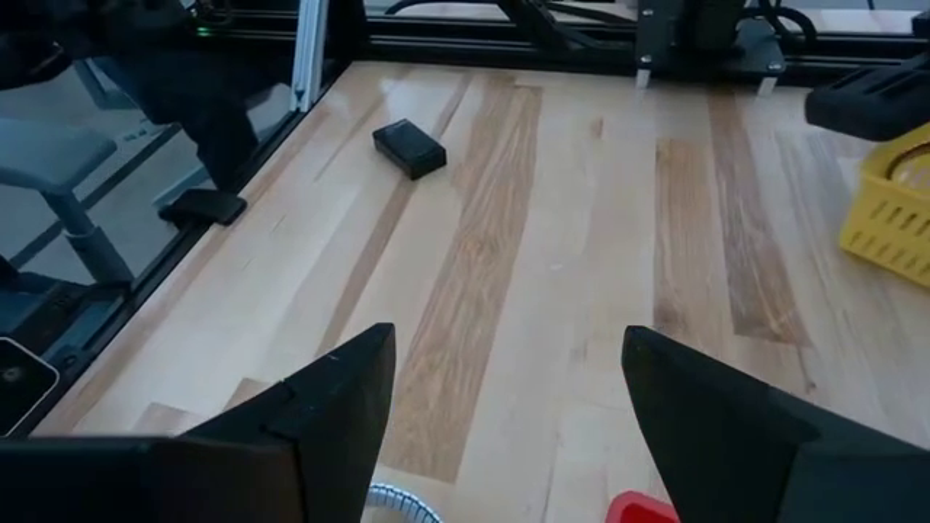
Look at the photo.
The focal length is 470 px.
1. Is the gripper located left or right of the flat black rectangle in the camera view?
right
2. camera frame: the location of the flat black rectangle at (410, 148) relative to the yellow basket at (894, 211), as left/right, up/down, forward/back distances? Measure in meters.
0.274 to the left, 0.064 up, 0.125 forward
